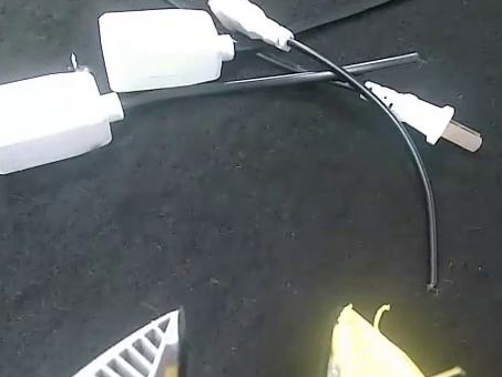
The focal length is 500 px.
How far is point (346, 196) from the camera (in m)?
0.206
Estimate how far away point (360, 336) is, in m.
0.107
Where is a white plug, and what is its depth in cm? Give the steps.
Location: (33, 122)
Edges: (38, 78), (58, 159)
Apparent size = sqrt((58 - 38)^2 + (159 - 78)^2) = 83 px
Physical size ≈ 3.2 cm
Distance from the camera = focal length * physical size / apparent size = 500 * 3.2 / 83 = 19.3 cm
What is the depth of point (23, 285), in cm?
18.7
